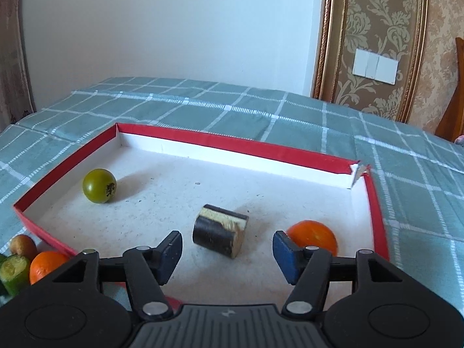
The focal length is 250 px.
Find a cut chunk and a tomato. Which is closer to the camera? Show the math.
Cut chunk: at (220, 231), depth ≈ 16.9 cm
Tomato: at (99, 186), depth ≈ 20.8 cm
Comparison: 16.9 < 20.8
Closer to the camera: cut chunk
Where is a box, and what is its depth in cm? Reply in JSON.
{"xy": [197, 149], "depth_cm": 28.9}
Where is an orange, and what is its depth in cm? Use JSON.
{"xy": [312, 236], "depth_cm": 16.5}
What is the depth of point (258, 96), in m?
0.511
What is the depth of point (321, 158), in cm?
25.5
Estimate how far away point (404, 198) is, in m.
0.252
